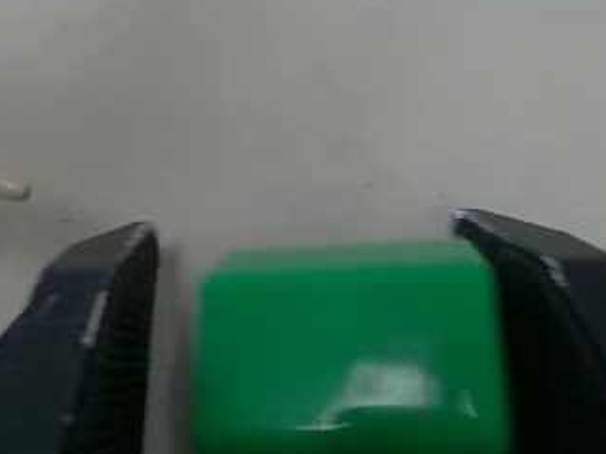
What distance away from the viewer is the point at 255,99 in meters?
0.122

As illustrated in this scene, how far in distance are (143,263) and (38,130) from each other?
4.0cm

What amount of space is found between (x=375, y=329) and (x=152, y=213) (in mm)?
49

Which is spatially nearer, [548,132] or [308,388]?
[308,388]

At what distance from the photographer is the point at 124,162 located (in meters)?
0.118

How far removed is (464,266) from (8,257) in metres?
0.070

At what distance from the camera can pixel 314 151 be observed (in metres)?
0.116

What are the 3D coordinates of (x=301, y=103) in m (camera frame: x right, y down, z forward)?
(-0.001, -0.020, 0.121)

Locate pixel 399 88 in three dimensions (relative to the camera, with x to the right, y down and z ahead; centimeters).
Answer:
(1.5, -2.2, 12.0)

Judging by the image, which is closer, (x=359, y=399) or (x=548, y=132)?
(x=359, y=399)

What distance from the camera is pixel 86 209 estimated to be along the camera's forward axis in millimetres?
115

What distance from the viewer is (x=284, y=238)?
109 mm

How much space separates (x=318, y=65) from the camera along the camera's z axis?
12.4 centimetres

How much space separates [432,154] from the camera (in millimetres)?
114

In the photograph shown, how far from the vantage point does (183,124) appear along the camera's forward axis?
0.121 m

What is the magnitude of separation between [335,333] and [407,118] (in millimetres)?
50

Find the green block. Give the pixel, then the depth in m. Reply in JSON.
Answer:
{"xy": [350, 384], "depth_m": 0.075}
